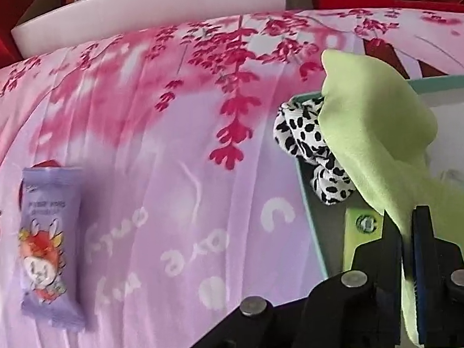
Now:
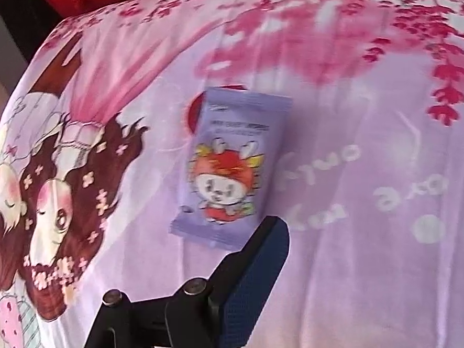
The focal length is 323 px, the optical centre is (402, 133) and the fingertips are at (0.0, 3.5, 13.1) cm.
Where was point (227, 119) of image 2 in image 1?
[37, 200]
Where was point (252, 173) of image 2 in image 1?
[57, 253]
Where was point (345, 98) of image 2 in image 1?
[136, 156]
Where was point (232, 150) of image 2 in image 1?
[44, 231]
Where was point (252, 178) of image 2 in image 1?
[58, 257]
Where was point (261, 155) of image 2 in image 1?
[61, 233]
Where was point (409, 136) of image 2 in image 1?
[190, 189]
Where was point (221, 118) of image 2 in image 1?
[34, 199]
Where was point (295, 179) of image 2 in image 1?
[99, 250]
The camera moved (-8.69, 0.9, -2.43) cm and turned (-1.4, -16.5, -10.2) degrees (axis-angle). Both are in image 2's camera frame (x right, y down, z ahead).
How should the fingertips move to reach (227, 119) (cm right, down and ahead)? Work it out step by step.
Match in image 1: (37, 200)
Lens distortion: too large to triangulate
Estimated depth: about 18.3 cm
Right of the camera: about -11.1 cm
Down from the camera: about -0.9 cm
From the fingertips = (right, down, depth) - fingertips = (-11.1, -0.9, 18.3) - (0.0, 3.5, 13.1) = (-11.1, -4.4, 5.2) cm
Would closing now pinch that exact spot? no
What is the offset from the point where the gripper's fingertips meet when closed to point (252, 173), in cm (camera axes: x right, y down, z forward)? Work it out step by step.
Match in image 1: (57, 253)
Lens distortion: too large to triangulate
Estimated depth: about 17.0 cm
Right of the camera: about -8.6 cm
Down from the camera: about 2.3 cm
From the fingertips = (right, down, depth) - fingertips = (-8.6, 2.3, 17.0) - (0.0, 3.5, 13.1) = (-8.6, -1.2, 3.9) cm
Would closing now pinch that exact spot? no
